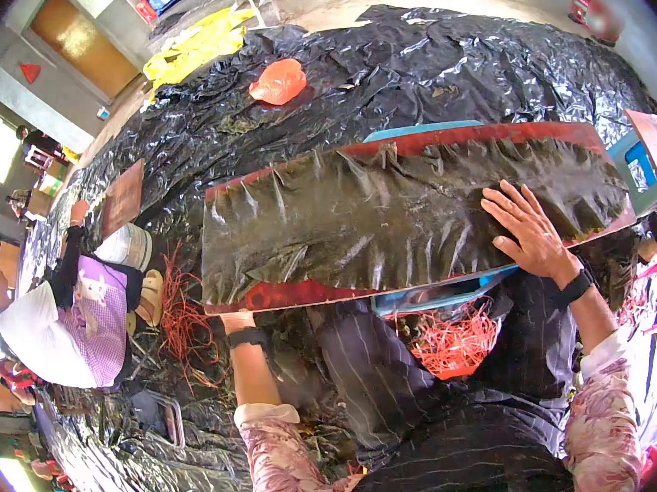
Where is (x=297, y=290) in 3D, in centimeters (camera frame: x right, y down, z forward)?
(-4.6, 6.6, 37.8)

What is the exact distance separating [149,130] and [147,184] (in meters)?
0.495

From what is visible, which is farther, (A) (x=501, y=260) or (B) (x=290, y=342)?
(B) (x=290, y=342)

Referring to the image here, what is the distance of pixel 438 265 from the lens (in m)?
0.338

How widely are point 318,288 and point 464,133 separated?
0.358 m

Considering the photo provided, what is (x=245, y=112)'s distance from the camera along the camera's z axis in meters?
1.113

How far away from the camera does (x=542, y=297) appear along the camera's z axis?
0.323m

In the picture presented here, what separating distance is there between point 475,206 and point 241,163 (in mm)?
968

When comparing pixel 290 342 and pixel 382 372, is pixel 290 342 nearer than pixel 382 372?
No

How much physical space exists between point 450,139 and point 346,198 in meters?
0.207

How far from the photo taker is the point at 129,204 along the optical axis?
68.4cm

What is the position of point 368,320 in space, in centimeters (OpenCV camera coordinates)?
(6.4, 12.0, 40.8)

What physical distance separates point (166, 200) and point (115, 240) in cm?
34.0

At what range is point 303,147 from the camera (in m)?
0.996

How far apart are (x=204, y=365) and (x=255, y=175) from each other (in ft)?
2.540

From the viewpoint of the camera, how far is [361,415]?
35.3cm

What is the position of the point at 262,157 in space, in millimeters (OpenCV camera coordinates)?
(-282, -374, 1035)

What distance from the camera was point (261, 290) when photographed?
0.390 metres

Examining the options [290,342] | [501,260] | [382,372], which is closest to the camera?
[501,260]

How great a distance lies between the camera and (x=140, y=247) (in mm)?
986

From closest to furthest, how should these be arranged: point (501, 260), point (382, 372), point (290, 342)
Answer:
1. point (501, 260)
2. point (382, 372)
3. point (290, 342)

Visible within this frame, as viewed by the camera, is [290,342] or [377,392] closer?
[377,392]

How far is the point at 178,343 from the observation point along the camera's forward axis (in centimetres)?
86.9
